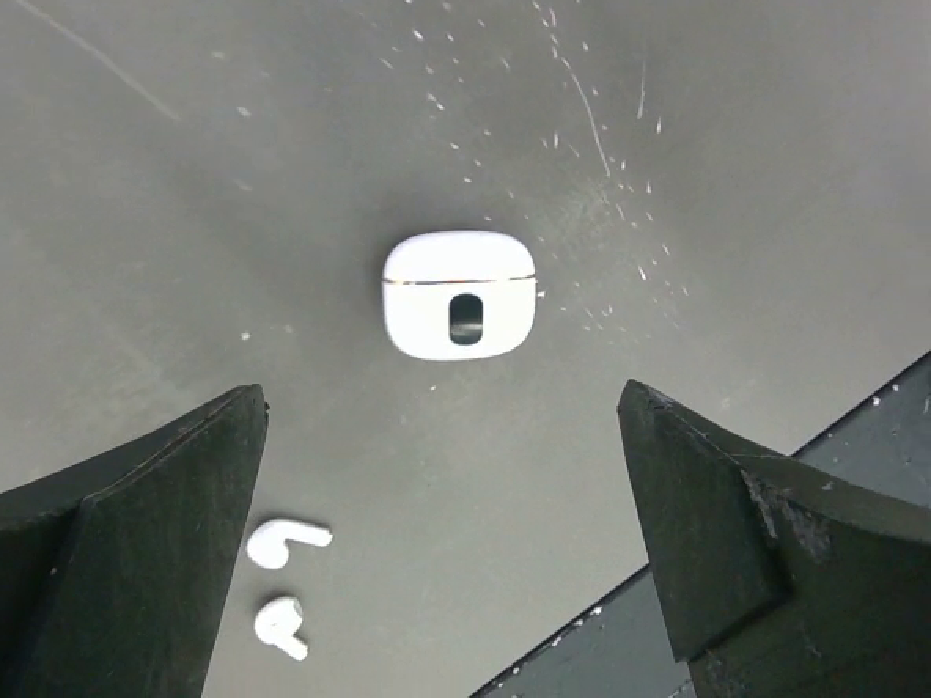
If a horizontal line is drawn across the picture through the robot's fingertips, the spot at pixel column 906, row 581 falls below it.
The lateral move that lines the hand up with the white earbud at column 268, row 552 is 67 mm to the left.
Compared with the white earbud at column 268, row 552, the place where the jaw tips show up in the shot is higher.
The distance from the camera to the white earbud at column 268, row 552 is 240 mm.
